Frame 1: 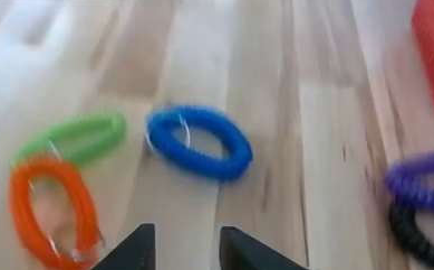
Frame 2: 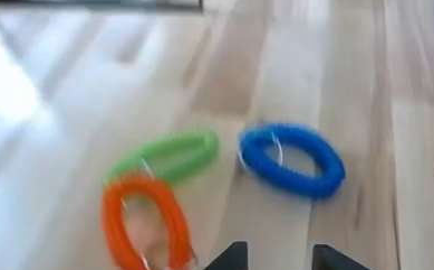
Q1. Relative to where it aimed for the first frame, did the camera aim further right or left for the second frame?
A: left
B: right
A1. A

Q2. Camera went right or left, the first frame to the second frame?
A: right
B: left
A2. B

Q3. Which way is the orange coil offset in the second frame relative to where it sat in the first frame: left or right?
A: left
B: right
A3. B

